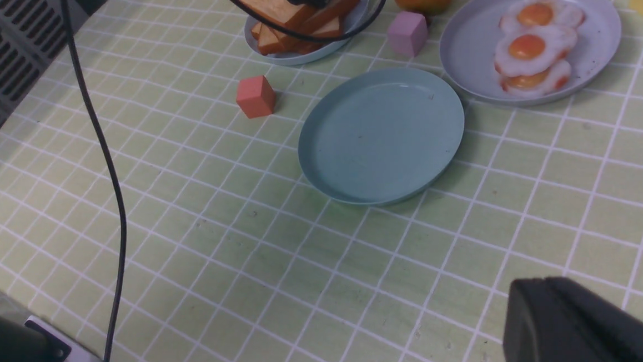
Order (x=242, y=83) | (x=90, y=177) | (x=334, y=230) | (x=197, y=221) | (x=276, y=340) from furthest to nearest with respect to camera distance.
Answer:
(x=90, y=177)
(x=242, y=83)
(x=197, y=221)
(x=334, y=230)
(x=276, y=340)

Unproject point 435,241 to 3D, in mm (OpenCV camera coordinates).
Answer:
(109, 59, 479)

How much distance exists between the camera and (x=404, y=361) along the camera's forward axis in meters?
0.427

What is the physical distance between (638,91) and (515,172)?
146mm

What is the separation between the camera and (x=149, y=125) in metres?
0.741

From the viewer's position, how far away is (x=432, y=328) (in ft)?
1.422

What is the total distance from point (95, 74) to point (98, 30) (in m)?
0.133

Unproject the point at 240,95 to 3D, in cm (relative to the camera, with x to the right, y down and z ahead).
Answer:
(-10.3, -10.8, 65.0)

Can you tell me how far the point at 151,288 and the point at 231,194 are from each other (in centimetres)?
13.9

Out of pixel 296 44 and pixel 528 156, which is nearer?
pixel 528 156

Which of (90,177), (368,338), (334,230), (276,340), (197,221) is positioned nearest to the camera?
(368,338)

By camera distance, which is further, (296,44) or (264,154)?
(296,44)

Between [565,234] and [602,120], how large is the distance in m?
0.130

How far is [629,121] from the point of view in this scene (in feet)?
1.558

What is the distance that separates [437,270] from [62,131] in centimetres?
64.0

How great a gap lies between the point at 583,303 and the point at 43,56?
117.8cm

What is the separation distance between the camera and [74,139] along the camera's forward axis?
30.99 inches

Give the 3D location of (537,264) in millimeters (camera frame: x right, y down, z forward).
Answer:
(188, 73, 431)

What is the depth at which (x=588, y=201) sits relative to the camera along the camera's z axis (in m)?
0.446

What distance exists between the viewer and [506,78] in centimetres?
54.7

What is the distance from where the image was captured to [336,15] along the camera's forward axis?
67.0 cm

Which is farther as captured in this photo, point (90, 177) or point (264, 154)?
point (90, 177)

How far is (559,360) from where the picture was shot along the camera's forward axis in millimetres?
77
